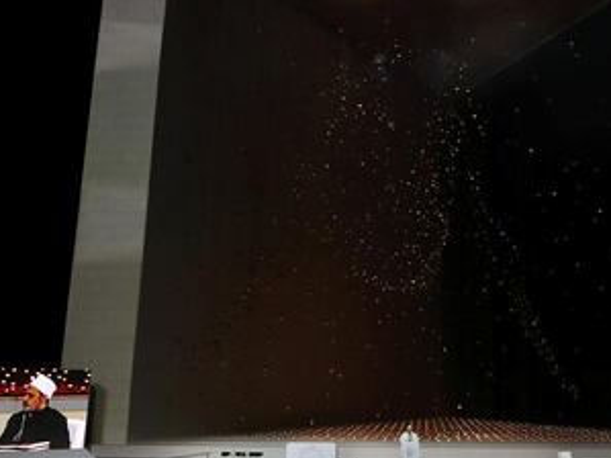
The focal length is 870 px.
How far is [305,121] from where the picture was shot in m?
22.4

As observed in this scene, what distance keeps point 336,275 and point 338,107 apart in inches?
173

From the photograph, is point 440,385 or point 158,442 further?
point 440,385

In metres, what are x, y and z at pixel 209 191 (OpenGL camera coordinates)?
(-2.14, 0.87, -20.29)

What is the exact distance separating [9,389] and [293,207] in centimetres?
790

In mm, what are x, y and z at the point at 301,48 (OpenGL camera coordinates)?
(-58, 4663, -22630)

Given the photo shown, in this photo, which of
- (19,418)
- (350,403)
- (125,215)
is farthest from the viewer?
(350,403)

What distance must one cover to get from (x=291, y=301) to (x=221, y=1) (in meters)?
7.53

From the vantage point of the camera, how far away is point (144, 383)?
17922 mm

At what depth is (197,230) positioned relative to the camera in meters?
19.9

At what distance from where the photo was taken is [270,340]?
20969 millimetres

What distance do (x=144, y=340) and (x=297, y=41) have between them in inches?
351

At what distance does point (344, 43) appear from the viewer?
23.6 meters

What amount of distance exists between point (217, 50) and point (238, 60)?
562 mm

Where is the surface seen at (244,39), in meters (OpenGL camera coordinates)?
(-1.45, 4.64, -21.71)

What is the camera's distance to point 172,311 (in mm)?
19063

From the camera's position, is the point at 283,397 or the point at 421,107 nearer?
the point at 283,397

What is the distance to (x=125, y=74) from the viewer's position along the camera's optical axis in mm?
19365

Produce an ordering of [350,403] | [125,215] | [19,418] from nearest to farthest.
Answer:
[19,418] < [125,215] < [350,403]

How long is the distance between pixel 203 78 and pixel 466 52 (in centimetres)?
746

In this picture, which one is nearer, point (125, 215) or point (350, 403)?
point (125, 215)

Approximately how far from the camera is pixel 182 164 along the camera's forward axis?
1978cm

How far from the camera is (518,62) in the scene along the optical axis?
916 inches
